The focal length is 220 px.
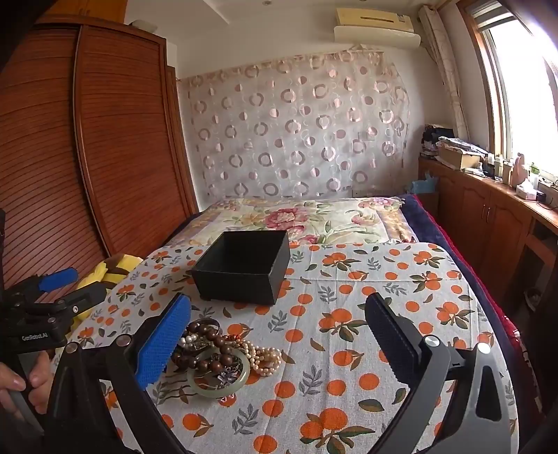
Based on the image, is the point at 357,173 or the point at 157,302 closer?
the point at 157,302

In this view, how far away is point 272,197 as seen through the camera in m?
2.272

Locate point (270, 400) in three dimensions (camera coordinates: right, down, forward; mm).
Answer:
(-7, 165, 170)

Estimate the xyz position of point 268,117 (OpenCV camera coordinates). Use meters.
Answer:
(-0.089, -1.163, 1.898)

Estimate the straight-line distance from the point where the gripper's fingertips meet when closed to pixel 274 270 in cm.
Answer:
16.4

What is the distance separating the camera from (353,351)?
8.16 inches

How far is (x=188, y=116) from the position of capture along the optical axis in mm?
1980

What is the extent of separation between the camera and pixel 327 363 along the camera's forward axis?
0.660ft

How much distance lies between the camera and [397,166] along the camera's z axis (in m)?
1.843

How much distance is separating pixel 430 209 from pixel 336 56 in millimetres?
1677

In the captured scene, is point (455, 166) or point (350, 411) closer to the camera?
point (350, 411)

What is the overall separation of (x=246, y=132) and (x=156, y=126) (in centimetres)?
111.3

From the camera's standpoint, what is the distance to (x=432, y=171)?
5.032 ft

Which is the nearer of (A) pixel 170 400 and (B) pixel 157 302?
(A) pixel 170 400

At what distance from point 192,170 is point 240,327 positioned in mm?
2369

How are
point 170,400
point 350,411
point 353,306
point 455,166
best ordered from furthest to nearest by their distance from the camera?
point 455,166 > point 353,306 > point 170,400 > point 350,411

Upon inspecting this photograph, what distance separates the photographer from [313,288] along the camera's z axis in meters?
0.316

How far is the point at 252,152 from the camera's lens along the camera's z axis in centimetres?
208.4

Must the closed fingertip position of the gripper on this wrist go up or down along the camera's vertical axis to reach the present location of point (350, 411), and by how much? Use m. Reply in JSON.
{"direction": "down", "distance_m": 0.129}

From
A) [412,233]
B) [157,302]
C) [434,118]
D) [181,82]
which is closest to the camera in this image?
[157,302]

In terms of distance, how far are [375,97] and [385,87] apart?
0.175 metres

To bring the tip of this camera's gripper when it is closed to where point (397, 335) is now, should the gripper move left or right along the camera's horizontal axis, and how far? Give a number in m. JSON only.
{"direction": "right", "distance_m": 0.046}

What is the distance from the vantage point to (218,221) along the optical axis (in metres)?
1.275

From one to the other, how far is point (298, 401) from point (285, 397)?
14 mm

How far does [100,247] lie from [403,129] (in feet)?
8.229

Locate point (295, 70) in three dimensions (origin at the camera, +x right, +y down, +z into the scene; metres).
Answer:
(0.169, -1.597, 1.623)

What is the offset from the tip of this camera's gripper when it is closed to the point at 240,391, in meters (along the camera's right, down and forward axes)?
(-0.041, 0.127, 0.052)
